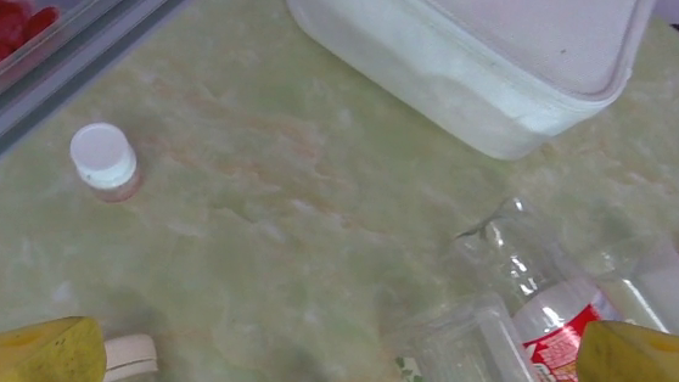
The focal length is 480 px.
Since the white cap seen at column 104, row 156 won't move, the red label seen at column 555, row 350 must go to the left in the image to meet it.
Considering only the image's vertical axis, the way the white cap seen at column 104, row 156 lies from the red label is up.
